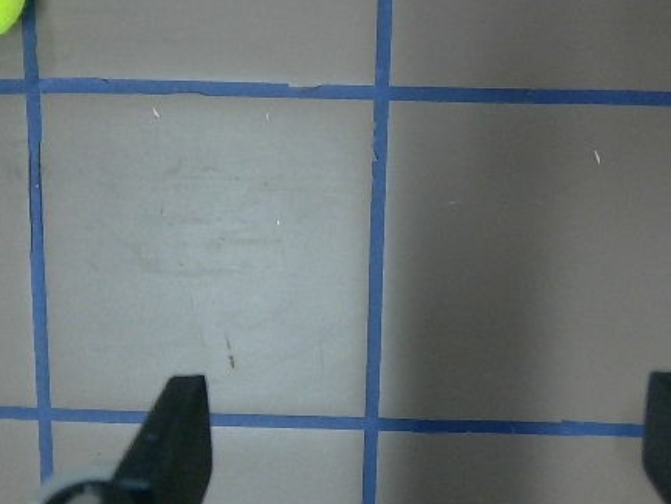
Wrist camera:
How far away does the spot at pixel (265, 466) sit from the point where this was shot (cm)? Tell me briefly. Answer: The depth of the spot at pixel (265, 466) is 54.7 cm.
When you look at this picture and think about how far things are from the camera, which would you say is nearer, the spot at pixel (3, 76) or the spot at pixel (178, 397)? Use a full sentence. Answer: Comparing how far the spot at pixel (3, 76) and the spot at pixel (178, 397) are from the camera, the nearer is the spot at pixel (178, 397).
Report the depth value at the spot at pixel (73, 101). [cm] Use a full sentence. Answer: The range from the camera to the spot at pixel (73, 101) is 50.1 cm.
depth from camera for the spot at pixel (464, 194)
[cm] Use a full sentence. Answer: The image puts the spot at pixel (464, 194) at a depth of 49.6 cm.
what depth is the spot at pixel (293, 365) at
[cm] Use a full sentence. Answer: The z-distance from the camera to the spot at pixel (293, 365) is 52.9 cm.
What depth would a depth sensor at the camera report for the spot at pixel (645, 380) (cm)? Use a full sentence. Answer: From the lens, the spot at pixel (645, 380) is about 51.5 cm away.
